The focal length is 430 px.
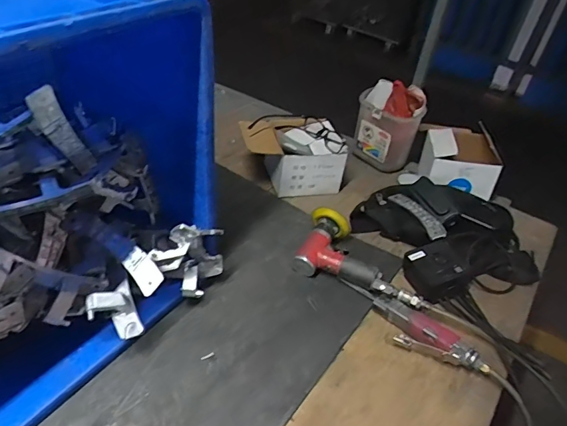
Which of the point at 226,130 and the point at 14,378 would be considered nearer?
the point at 14,378

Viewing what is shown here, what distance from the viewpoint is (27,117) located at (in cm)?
47.1

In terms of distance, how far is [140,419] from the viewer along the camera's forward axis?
507mm

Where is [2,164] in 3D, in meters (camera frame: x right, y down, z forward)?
(-0.308, -0.053, 0.478)

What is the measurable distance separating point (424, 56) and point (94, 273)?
770 mm

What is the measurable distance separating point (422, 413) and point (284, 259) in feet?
1.011

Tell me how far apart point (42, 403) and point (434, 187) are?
2.273 ft

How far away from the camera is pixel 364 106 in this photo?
941 mm

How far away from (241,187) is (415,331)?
408 millimetres

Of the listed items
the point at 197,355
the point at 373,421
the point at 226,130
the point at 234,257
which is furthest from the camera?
the point at 226,130

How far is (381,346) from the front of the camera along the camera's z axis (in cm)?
61.2

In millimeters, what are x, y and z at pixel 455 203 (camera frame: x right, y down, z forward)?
(307, -17, 776)

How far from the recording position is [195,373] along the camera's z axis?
56.3 cm

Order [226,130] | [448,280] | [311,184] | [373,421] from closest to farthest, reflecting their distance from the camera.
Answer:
[373,421], [448,280], [311,184], [226,130]

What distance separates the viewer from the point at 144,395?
21.00 inches

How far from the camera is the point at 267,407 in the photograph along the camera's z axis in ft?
1.717

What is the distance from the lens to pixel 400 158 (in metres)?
0.985

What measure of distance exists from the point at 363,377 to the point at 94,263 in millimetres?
378

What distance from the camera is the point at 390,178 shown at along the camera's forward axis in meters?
0.965

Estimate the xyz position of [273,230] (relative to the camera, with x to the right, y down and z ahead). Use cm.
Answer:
(-1.9, 3.2, 78.2)

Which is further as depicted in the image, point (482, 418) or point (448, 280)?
point (448, 280)

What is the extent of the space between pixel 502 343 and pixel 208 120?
491mm

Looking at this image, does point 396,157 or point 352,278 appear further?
point 396,157
